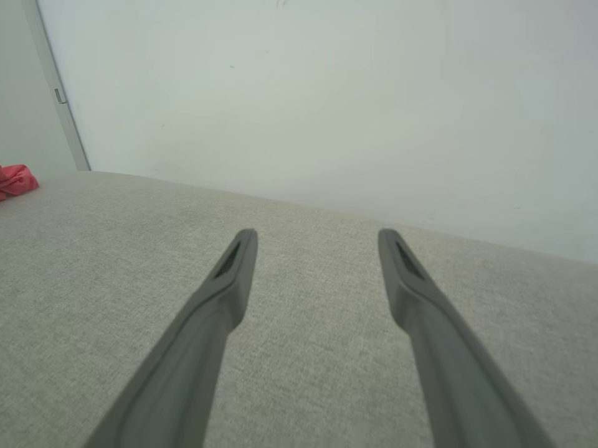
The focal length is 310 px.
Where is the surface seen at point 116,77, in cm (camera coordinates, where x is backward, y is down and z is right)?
(-68.2, -33.1, -41.2)

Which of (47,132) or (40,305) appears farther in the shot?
(47,132)

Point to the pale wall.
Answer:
(351,94)

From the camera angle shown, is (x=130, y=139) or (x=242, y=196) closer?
(x=242, y=196)

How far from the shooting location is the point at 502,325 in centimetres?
19.0

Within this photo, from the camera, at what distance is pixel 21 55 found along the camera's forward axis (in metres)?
0.684

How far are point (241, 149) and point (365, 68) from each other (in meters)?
0.283

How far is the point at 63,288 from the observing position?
0.231 meters

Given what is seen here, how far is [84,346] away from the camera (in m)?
0.184

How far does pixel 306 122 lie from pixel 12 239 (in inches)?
16.46

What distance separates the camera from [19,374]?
0.550 feet

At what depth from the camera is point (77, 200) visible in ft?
1.305

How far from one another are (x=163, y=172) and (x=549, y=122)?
755mm

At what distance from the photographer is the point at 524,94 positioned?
370 millimetres

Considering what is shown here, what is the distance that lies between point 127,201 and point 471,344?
1.380 ft

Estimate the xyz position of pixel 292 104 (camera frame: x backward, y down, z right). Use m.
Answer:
(-0.520, -0.207, -0.011)

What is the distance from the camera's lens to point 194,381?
0.066 metres

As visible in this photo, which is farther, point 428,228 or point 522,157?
point 428,228
